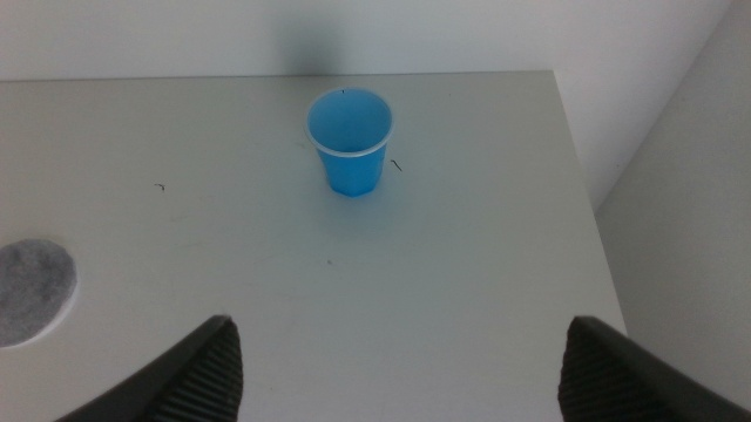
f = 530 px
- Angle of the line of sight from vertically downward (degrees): 32
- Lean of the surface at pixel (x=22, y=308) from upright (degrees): 89
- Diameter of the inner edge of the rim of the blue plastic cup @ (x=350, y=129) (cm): 7
